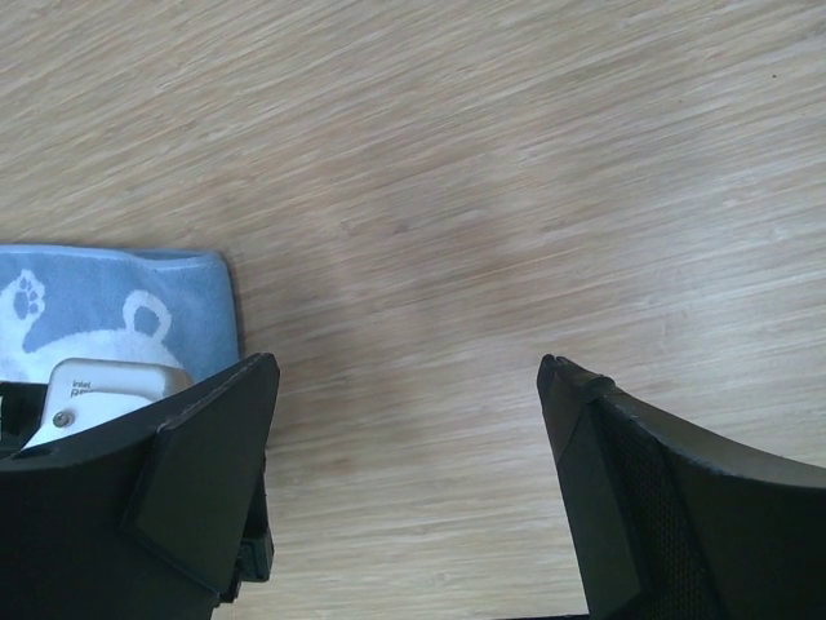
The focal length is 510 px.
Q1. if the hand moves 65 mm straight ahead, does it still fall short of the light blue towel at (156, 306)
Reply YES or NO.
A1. YES

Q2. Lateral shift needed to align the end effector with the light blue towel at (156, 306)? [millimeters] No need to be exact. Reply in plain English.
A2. Lining my fingers up with the light blue towel at (156, 306) takes a sideways move of 164 mm left.

